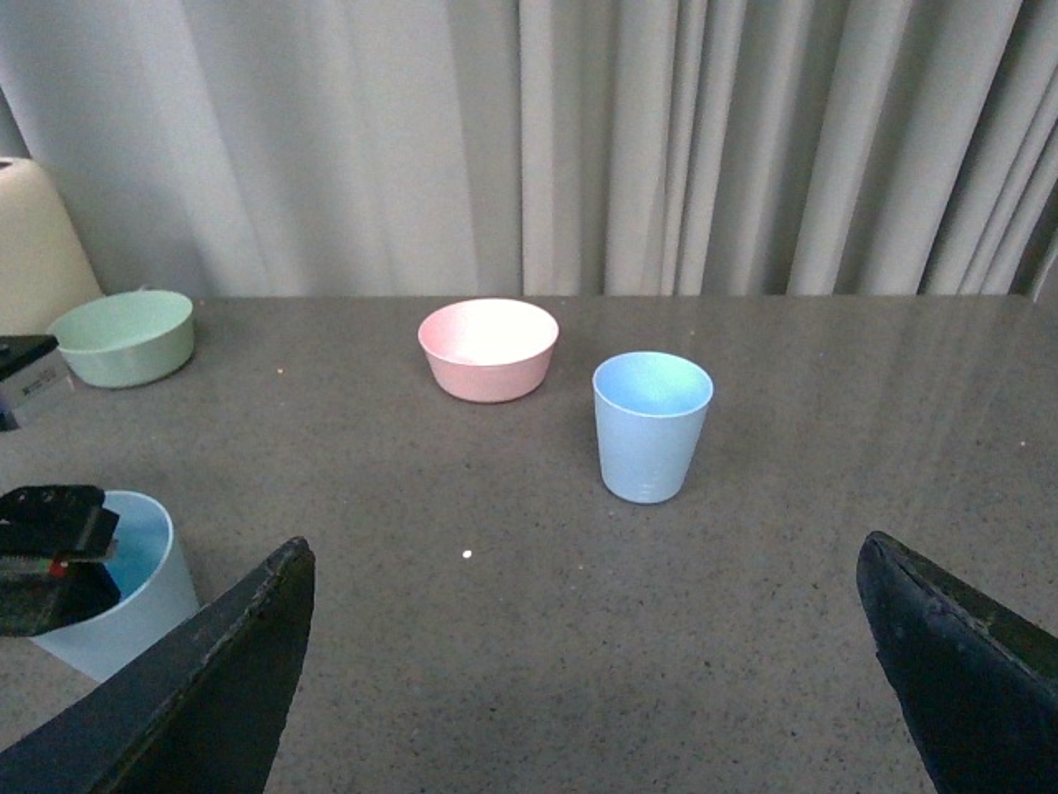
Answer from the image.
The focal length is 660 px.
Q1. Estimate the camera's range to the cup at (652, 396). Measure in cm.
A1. About 47.2 cm.

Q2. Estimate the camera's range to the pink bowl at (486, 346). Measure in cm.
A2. About 63.8 cm.

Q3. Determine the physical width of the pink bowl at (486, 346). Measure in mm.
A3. About 115 mm.

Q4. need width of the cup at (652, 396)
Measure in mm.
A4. About 69 mm.

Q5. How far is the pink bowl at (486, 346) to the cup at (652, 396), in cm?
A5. About 21.6 cm.

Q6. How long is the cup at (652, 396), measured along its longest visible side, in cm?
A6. About 10.6 cm.

